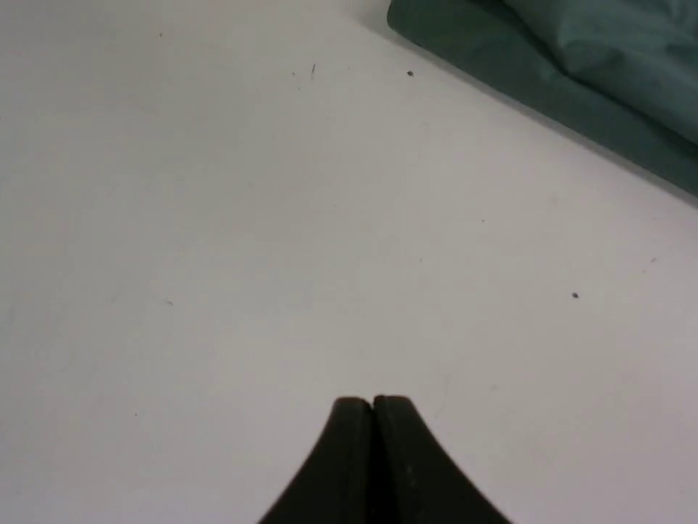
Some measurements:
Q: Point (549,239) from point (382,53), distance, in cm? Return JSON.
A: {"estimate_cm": 18.6}
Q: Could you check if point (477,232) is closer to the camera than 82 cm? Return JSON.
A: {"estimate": true}
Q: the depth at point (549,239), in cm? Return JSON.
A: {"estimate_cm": 33.9}
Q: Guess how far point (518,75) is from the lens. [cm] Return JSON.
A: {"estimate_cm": 37.7}
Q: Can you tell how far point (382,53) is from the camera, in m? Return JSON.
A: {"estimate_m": 0.447}
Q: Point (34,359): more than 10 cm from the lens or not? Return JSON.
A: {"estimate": true}
